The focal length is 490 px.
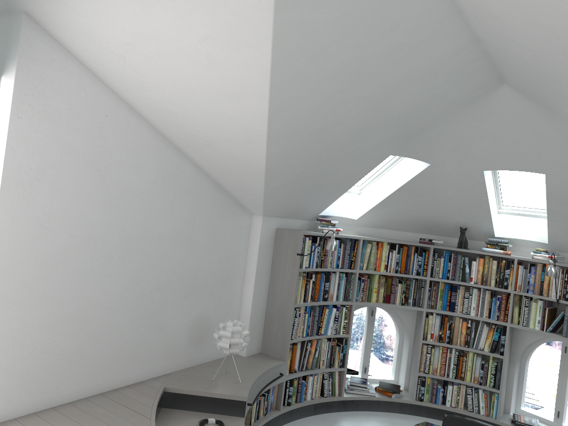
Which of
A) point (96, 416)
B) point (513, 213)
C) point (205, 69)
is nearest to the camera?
point (205, 69)

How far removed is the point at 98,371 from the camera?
3.76 m

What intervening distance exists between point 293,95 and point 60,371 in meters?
2.53

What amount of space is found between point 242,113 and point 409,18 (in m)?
1.20

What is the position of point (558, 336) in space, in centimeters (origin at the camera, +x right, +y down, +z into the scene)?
(295, 148, 528)

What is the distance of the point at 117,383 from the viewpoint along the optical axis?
3.92 meters

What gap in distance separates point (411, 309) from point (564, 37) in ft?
14.1

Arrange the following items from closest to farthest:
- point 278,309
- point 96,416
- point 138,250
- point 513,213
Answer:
point 96,416 → point 138,250 → point 278,309 → point 513,213

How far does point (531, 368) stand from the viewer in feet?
82.6

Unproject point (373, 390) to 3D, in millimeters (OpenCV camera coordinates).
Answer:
(1089, 2334, 5977)

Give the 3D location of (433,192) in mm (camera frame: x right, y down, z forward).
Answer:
(1677, -68, 5516)

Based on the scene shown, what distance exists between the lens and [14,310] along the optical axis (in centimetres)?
317

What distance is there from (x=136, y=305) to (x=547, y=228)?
439cm

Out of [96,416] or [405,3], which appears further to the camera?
[96,416]

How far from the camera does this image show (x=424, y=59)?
10.7 feet

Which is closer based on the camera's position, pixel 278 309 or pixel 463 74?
pixel 463 74

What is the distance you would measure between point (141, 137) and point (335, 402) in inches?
149

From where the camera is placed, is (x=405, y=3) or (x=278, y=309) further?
(x=278, y=309)

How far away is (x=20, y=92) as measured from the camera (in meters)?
3.07

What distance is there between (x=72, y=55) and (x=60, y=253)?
4.47ft

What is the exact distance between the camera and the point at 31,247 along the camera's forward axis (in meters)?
3.23

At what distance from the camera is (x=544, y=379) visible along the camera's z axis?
25.0m

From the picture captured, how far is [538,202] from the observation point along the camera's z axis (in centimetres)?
1733
